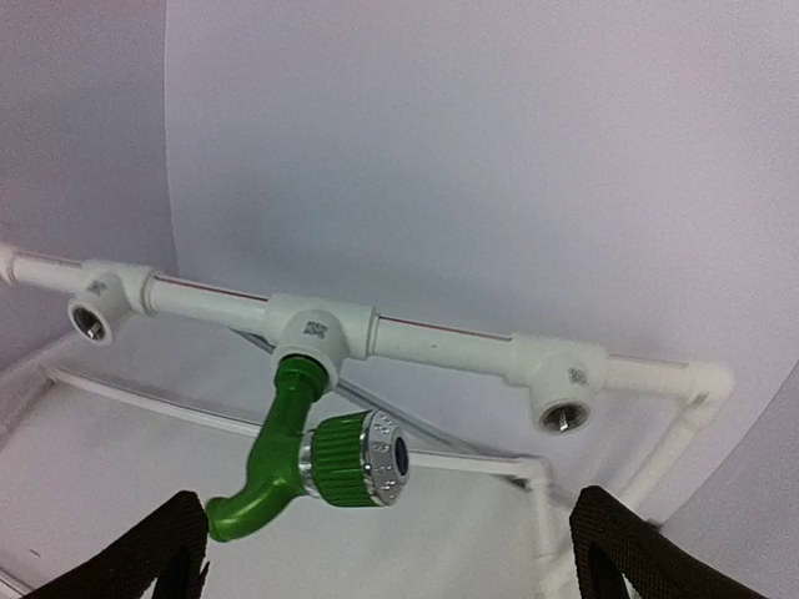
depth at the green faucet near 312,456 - 16 centimetres
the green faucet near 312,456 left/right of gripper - left
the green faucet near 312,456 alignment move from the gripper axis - left 3 centimetres / down 4 centimetres
